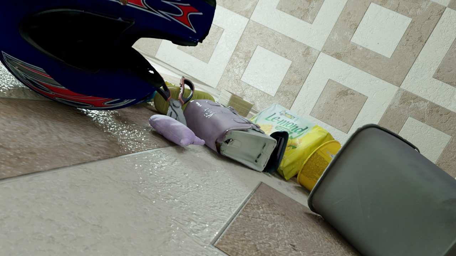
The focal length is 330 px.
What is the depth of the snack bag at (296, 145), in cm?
84.8
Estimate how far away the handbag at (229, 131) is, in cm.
74.9
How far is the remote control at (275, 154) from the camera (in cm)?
76.2
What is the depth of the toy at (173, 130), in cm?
61.6
